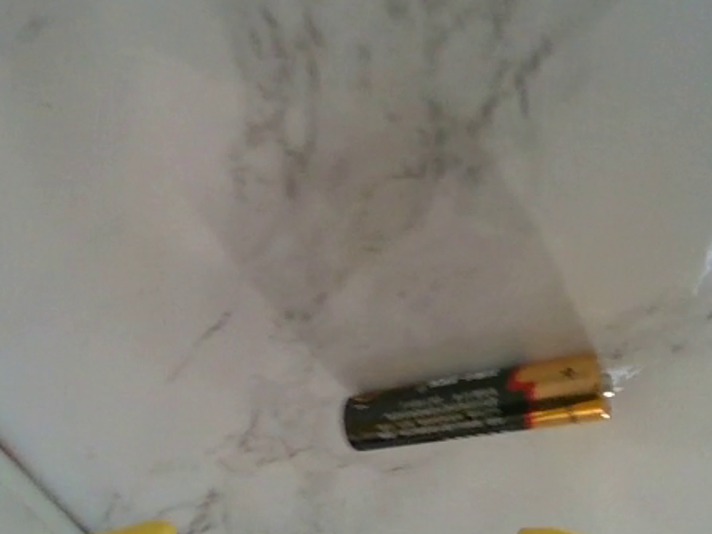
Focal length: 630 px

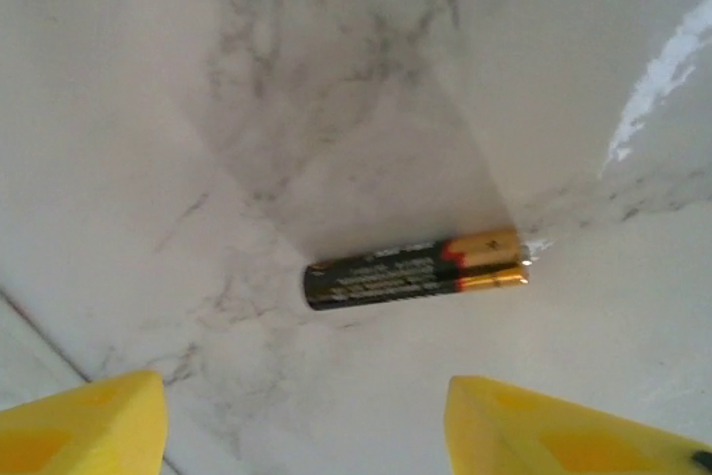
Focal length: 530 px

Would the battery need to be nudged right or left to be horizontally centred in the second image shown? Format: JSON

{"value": "left"}

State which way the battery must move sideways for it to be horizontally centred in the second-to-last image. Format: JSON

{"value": "left"}

